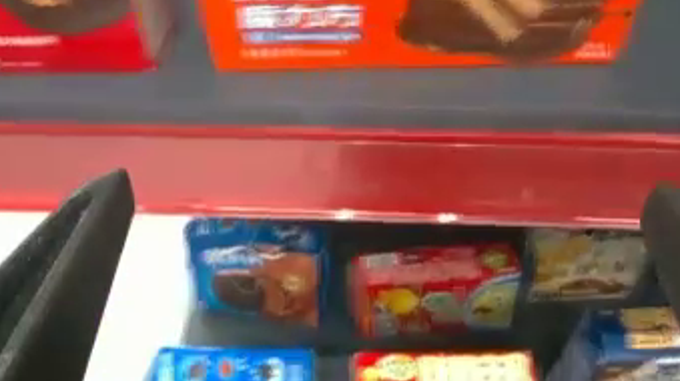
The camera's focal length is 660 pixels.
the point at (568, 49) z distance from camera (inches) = 9.9
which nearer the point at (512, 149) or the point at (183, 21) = point at (512, 149)
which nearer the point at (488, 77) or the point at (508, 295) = point at (488, 77)
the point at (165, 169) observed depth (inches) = 10.0
